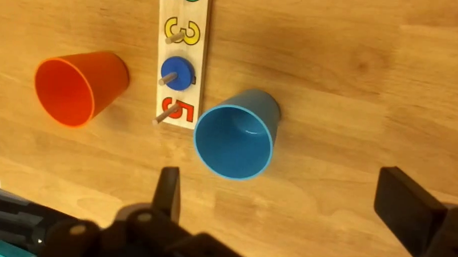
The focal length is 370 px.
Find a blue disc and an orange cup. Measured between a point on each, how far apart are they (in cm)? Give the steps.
Blue disc: pixel (177, 65), depth: about 39.6 cm
Orange cup: pixel (70, 100), depth: about 42.6 cm
Offset in the image plane: about 13.1 cm
Depth offset = 42.6 - 39.6 = 3.0 cm
Distance = sqrt(offset in the image plane^2 + depth offset^2) = sqrt(13.1^2 + 3.0^2) = 13.4 cm
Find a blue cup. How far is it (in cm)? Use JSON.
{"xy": [235, 130], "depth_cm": 41.9}
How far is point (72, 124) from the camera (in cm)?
40.4
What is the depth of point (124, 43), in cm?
43.5
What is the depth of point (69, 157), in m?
0.549
